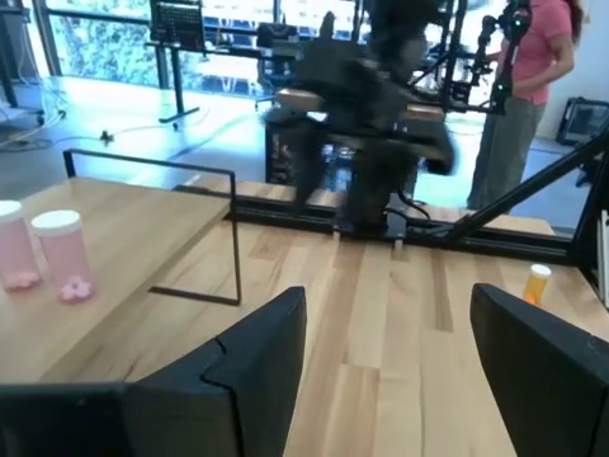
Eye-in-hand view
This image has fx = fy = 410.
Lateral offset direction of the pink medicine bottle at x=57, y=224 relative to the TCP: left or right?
left

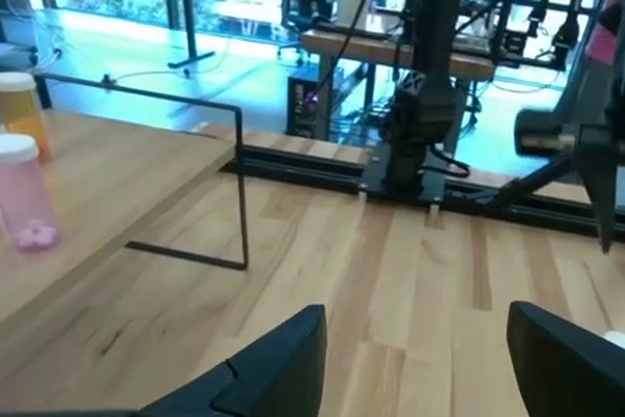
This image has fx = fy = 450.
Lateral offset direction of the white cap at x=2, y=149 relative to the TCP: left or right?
left

